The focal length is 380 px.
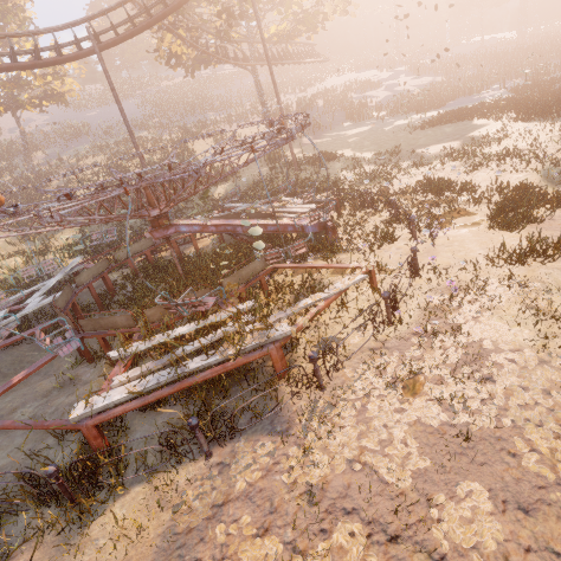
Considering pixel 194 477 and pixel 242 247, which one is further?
pixel 242 247

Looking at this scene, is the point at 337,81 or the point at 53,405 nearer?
the point at 53,405

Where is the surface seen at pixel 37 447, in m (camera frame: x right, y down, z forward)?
(-4.41, 3.01, 7.60)

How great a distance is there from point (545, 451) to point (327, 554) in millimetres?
2843

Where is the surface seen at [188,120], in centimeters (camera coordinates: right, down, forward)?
(-1022, -1815, 4183)

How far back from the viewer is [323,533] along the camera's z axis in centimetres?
454

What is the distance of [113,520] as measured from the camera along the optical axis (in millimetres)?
5589

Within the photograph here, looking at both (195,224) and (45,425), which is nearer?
(45,425)

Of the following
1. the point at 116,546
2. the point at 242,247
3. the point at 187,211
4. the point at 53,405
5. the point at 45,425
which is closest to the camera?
the point at 116,546

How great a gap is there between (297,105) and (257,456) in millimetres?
38816

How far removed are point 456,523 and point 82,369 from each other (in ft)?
29.4

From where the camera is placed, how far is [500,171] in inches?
511

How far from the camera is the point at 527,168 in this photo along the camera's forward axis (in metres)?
12.7

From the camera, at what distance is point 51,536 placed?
5661 millimetres

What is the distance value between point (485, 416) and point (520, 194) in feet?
28.4

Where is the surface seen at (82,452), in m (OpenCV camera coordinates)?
(-3.23, 2.79, 6.79)

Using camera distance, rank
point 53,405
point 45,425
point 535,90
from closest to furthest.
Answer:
1. point 45,425
2. point 53,405
3. point 535,90

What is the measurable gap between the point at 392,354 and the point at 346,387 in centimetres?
106

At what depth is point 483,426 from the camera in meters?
5.03

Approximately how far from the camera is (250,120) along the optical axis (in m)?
40.2

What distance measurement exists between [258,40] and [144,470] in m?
32.8

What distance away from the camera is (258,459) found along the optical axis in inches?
222

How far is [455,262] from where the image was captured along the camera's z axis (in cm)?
882
